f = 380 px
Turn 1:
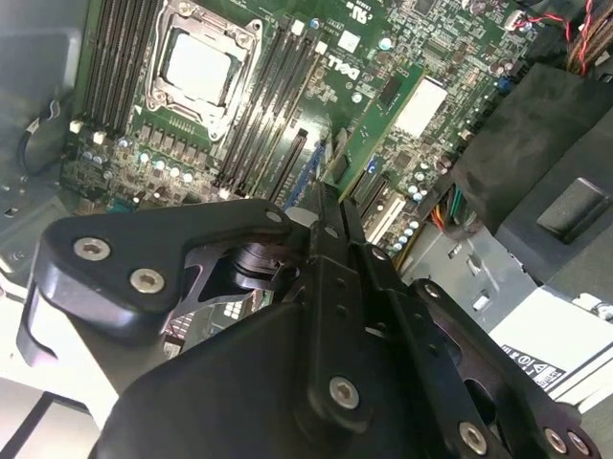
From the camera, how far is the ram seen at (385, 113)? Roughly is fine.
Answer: The ram seen at (385, 113) is at a depth of 17 centimeters.
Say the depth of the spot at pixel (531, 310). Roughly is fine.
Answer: The spot at pixel (531, 310) has a depth from the camera of 22 centimeters.
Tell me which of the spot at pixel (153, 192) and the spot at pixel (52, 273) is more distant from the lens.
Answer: Between the spot at pixel (52, 273) and the spot at pixel (153, 192), the one that lies farther from the camera is the spot at pixel (153, 192).
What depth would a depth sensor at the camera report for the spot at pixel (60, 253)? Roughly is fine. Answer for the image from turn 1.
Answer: From the lens, the spot at pixel (60, 253) is about 7 centimeters away.
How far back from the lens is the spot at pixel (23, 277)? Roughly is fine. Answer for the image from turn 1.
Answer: The scene depth at the spot at pixel (23, 277) is 26 centimeters.
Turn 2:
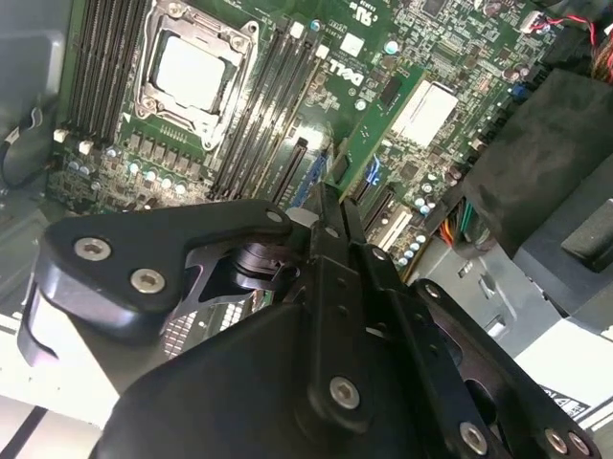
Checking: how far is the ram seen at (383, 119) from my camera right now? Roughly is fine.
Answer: In this image, the depth of the ram seen at (383, 119) is roughly 17 centimeters.
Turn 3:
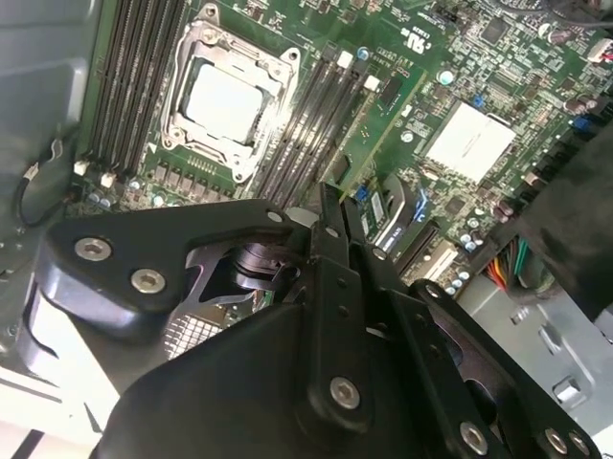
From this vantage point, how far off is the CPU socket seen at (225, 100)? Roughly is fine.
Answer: In camera coordinates, the CPU socket seen at (225, 100) has a depth of 25 centimeters.
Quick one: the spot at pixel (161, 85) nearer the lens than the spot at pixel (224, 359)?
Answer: no
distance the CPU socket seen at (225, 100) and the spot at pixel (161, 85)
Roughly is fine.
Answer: The segment joining the CPU socket seen at (225, 100) and the spot at pixel (161, 85) has a length of 5 centimeters.
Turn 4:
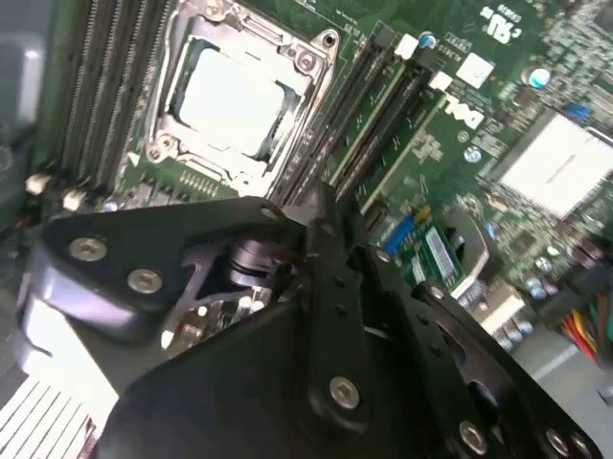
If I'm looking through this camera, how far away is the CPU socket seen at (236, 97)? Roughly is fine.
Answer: The distance between the lens and the CPU socket seen at (236, 97) is 18 centimeters.
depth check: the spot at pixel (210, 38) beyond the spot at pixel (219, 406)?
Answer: yes
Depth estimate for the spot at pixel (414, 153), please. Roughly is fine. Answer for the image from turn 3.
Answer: By my estimate, the spot at pixel (414, 153) is 27 centimeters from the camera.
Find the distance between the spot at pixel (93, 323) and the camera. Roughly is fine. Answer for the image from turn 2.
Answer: From the lens, the spot at pixel (93, 323) is about 7 centimeters away.
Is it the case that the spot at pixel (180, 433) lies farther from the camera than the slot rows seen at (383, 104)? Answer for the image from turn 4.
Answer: no
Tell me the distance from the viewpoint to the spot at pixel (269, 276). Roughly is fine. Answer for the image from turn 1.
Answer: In camera coordinates, the spot at pixel (269, 276) has a depth of 12 centimeters.
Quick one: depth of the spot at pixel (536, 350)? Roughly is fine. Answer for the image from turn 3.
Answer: Along the camera's viewing axis, the spot at pixel (536, 350) is 24 centimeters out.
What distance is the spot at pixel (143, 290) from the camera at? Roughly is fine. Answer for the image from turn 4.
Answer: The camera sees the spot at pixel (143, 290) at a depth of 7 centimeters.
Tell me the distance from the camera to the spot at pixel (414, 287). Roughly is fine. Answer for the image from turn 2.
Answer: Looking through the camera, the spot at pixel (414, 287) is about 12 centimeters away.
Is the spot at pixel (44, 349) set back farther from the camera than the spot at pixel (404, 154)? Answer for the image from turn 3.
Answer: no
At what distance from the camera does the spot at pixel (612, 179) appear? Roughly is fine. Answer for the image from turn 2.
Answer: The camera is separated from the spot at pixel (612, 179) by 18 centimeters.
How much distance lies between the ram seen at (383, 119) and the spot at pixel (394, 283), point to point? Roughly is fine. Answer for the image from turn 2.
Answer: The Euclidean distance from the ram seen at (383, 119) to the spot at pixel (394, 283) measures 8 centimeters.
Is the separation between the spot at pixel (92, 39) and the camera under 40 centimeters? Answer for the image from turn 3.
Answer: yes
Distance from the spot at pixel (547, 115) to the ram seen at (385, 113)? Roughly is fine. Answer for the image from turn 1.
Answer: Taking depth into account, the ram seen at (385, 113) and the spot at pixel (547, 115) are 13 centimeters apart.
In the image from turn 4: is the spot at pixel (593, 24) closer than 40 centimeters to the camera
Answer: yes
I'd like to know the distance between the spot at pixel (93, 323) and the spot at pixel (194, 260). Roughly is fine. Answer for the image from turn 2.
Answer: Measured in 3D, the distance from the spot at pixel (93, 323) to the spot at pixel (194, 260) is 3 centimeters.
